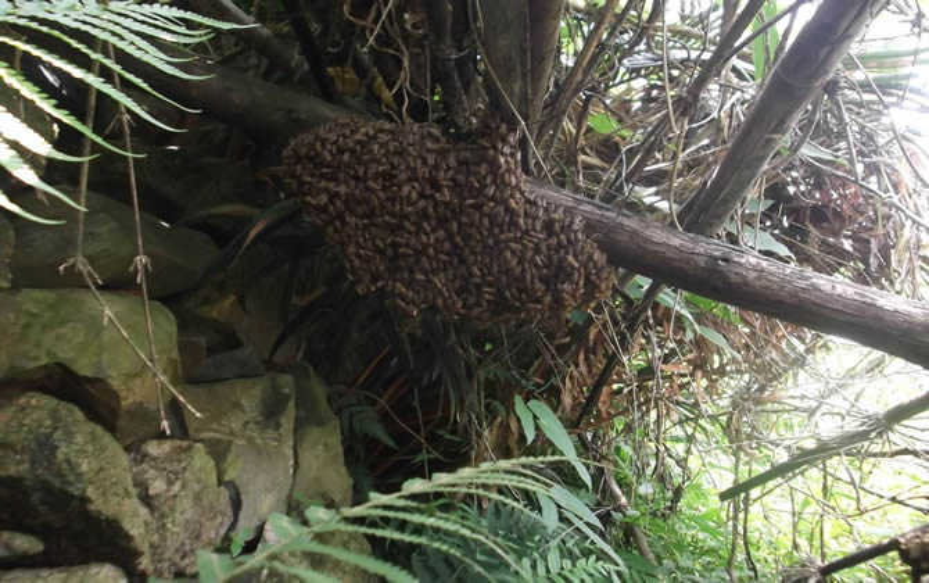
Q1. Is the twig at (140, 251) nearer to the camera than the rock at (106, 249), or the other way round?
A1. The nearer one is the twig.

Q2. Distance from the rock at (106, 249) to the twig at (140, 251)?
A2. Roughly 22.5 centimetres in a straight line.

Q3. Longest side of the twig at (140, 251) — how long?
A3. I'd put the twig at (140, 251) at 39.4 centimetres.

